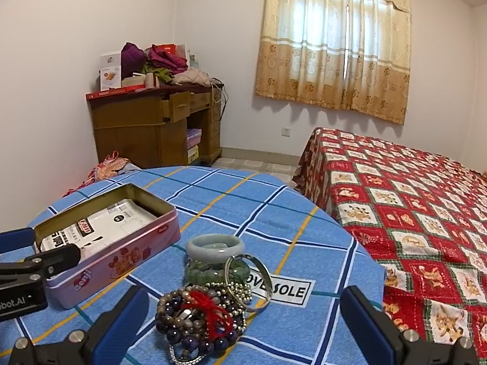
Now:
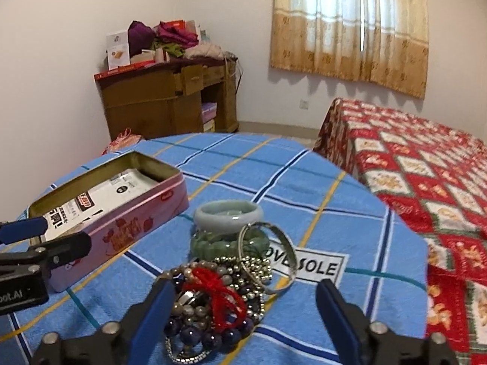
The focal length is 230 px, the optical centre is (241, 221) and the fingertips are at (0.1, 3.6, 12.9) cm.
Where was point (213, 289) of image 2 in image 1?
[207, 307]
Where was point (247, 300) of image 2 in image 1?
[233, 316]
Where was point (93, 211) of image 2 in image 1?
[93, 237]
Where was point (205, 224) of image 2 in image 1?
[196, 255]
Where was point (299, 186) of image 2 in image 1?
[276, 221]
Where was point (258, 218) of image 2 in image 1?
[241, 251]
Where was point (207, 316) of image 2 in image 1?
[202, 328]
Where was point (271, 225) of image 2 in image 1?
[251, 256]
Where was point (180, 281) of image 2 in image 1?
[178, 301]
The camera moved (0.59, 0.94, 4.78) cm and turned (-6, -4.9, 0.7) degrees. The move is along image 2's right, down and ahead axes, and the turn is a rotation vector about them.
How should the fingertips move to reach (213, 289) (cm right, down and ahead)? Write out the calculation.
Same point in image 1: (207, 307)
Lens distortion: too large to triangulate
Depth by eye ≈ 14.3 cm
Right of the camera ≈ -1.8 cm
Down from the camera ≈ 4.4 cm
Offset = (right, down, depth) − fingertips = (-1.8, 4.4, 14.3) − (0.1, 3.6, 12.9) = (-1.9, 0.8, 1.4) cm
Between the fingers? maybe
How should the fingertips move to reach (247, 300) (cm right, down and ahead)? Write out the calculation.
Same point in image 1: (233, 316)
Lens distortion: too large to triangulate
Depth by eye ≈ 16.0 cm
Right of the camera ≈ 0.4 cm
Down from the camera ≈ 5.7 cm
Offset = (right, down, depth) − fingertips = (0.4, 5.7, 16.0) − (0.1, 3.6, 12.9) = (0.3, 2.1, 3.1) cm
Between the fingers? no
